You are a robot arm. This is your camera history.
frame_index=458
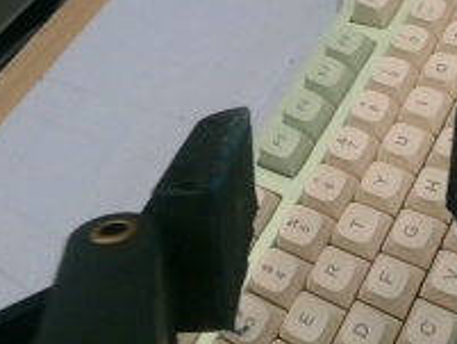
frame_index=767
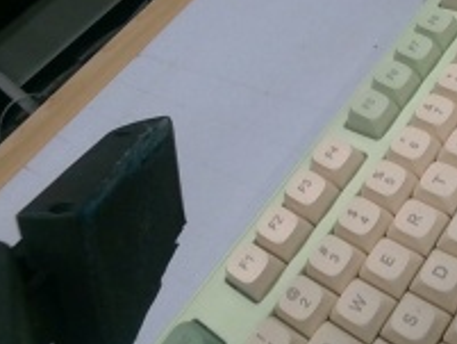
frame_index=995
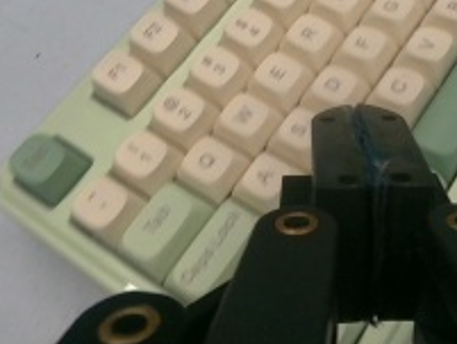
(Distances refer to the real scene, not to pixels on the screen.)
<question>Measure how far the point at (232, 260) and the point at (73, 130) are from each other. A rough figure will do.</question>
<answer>8 centimetres</answer>
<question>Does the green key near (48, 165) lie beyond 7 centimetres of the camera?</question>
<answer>Yes</answer>
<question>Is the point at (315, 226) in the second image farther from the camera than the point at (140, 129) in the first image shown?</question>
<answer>No</answer>
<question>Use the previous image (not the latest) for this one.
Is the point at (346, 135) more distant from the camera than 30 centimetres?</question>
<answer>No</answer>
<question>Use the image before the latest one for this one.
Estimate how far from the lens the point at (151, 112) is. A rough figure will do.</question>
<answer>36 centimetres</answer>
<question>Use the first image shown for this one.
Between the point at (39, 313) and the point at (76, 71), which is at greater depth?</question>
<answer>The point at (76, 71)</answer>
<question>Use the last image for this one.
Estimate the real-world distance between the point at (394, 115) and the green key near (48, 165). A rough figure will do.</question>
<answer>11 centimetres</answer>
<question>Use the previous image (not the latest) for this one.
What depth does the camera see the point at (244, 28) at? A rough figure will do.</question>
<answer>37 centimetres</answer>
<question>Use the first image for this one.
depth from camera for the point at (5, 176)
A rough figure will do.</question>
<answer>35 centimetres</answer>
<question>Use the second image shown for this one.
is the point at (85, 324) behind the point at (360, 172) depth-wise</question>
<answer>No</answer>
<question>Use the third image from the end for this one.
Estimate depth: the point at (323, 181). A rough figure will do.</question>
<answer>18 centimetres</answer>
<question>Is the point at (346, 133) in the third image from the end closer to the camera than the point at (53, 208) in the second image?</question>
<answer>No</answer>
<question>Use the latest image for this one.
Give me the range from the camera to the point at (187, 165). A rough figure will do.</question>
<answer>16 centimetres</answer>
